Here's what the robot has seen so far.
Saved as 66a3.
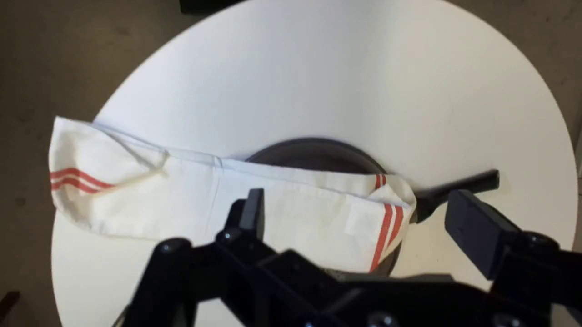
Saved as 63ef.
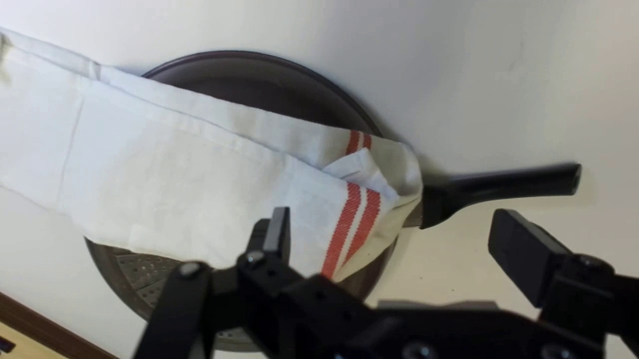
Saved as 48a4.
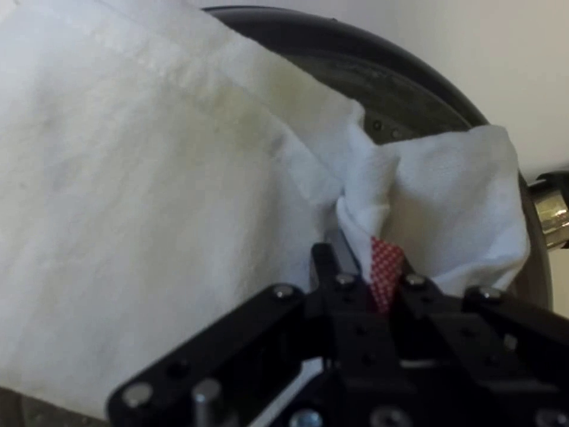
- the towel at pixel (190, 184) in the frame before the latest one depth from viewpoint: 30.2 centimeters.
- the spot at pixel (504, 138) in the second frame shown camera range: 36.5 centimeters.
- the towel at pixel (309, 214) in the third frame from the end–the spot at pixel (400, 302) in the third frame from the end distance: 38.6 centimeters.
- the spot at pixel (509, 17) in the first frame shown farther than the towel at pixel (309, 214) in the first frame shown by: 101.6 centimeters.
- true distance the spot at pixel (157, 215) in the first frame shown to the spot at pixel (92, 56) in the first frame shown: 101.0 centimeters.
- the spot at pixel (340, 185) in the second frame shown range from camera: 29.3 centimeters.
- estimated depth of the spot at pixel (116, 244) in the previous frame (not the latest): 31.6 centimeters.
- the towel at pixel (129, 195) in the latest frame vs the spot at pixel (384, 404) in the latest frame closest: The spot at pixel (384, 404) in the latest frame.
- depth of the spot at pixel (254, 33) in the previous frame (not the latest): 32.0 centimeters.
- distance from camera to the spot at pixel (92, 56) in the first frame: 121.6 centimeters.
